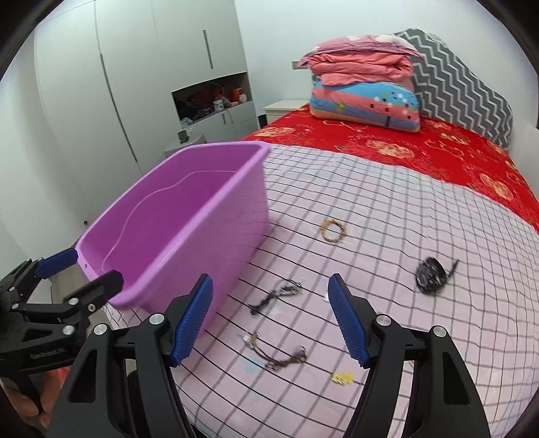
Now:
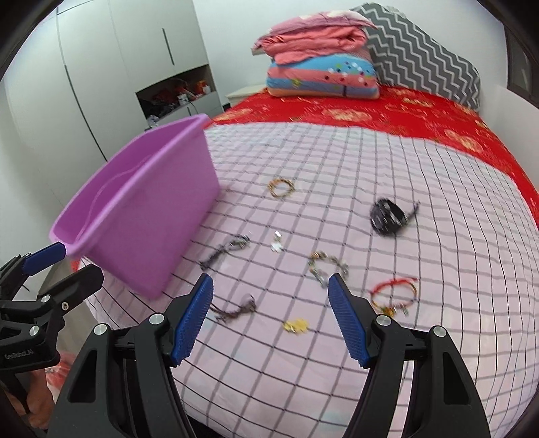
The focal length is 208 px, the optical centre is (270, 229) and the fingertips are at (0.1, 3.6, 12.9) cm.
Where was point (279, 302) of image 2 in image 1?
[329, 354]
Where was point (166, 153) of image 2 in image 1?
[236, 185]
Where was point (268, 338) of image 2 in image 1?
[315, 388]
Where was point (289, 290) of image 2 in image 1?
[339, 343]
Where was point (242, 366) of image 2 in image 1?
[288, 411]
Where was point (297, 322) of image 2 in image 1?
[344, 375]
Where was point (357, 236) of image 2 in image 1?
[403, 292]
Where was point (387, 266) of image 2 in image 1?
[425, 324]
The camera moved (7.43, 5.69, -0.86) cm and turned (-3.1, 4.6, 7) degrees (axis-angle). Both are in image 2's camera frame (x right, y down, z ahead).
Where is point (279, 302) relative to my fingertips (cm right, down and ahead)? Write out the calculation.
In image 1: (329, 354)
Lens distortion: too large to triangulate
Depth by eye ≈ 28.5 cm
Right of the camera ≈ 1.2 cm
Down from the camera ≈ 10.4 cm
Offset = (right, down, depth) - fingertips = (1.2, 10.4, 28.5) - (0.1, 3.6, 12.9) = (1.1, 6.8, 15.6) cm
Between the fingers? no
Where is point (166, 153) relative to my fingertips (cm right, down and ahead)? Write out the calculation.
In image 1: (236, 185)
Lens distortion: too large to triangulate
Depth by eye ≈ 26.2 cm
Right of the camera ≈ -15.2 cm
Down from the camera ≈ -11.2 cm
Offset = (right, down, depth) - fingertips = (-15.2, -11.2, 26.2) - (0.1, 3.6, 12.9) = (-15.3, -14.8, 13.3) cm
Between the fingers? no
